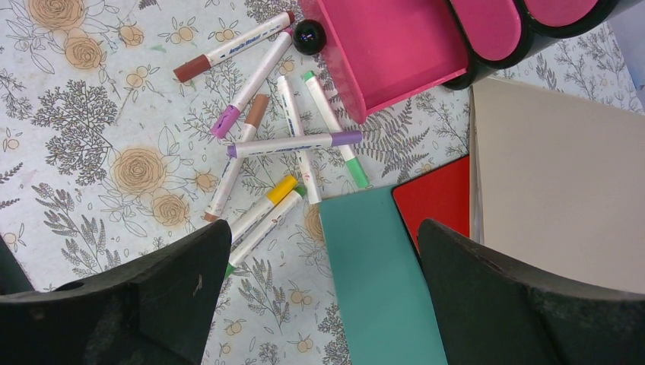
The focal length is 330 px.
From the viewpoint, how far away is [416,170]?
1.146 ft

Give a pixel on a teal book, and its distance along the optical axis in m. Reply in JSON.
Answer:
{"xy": [381, 289], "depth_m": 0.327}

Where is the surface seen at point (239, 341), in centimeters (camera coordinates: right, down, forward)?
(-7.7, 14.0, 29.5)

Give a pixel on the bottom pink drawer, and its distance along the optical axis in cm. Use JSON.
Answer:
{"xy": [396, 46], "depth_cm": 33.3}

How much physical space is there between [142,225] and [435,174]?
0.929 ft

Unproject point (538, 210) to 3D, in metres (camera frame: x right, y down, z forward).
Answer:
(0.227, 0.026, 0.348)

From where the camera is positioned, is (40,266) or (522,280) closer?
(522,280)

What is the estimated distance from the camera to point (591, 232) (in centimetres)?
36.3

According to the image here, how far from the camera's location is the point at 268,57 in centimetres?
30.0

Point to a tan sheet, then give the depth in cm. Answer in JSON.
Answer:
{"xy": [555, 191], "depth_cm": 36.1}

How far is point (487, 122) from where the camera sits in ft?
1.170

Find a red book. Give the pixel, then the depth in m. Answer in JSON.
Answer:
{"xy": [441, 198], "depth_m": 0.343}

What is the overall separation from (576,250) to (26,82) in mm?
537

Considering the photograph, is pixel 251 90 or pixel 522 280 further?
pixel 251 90

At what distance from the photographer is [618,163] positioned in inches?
15.88

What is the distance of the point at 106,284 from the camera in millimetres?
76

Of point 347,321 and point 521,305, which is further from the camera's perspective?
point 347,321

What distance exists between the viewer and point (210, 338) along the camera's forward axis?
28.9 cm

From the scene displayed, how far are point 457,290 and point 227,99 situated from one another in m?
0.260

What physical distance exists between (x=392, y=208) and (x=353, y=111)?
0.344 ft

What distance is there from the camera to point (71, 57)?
267mm
